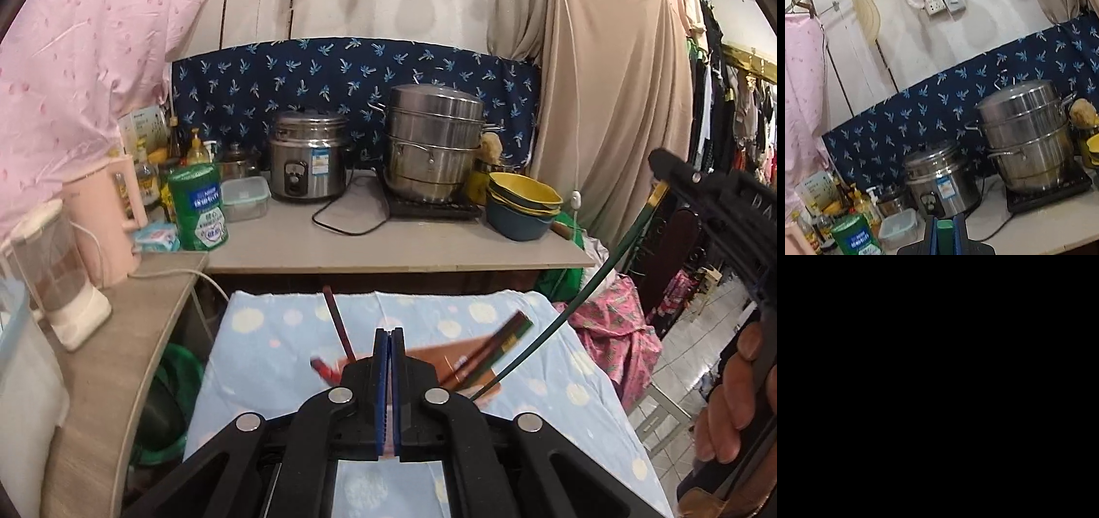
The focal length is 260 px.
**What's the distance from my viewpoint to point (944, 139)? Answer in a sentence.**
Looking through the camera, point (944, 139) is about 117.1 cm away.

**What's the z-distance of point (845, 223) from the camera? Answer in a sentence.**
The estimated depth of point (845, 223) from the camera is 76.7 cm.

**I'd like the distance from the camera to point (874, 119). Answer in a sentence.**
Judging by eye, point (874, 119) is 122.0 cm from the camera.

**Find the depth of point (1001, 206). Answer in a sentence.**
Point (1001, 206) sits 87.7 cm from the camera.

**Is point (1068, 19) at less than 200 cm from the camera? Return a boolean.**
true

**What's the as-the-crow-flies distance from point (874, 119) to point (1032, 189)? Answer in a sentence.**
The estimated distance from point (1032, 189) to point (874, 119) is 78.2 cm.

**I want to know how far point (819, 49) is from the camera. Answer in a sentence.**
The range from the camera to point (819, 49) is 128.2 cm.

**I need to know if point (1032, 189) is closer than 35 cm to the camera. Return a boolean.**
false

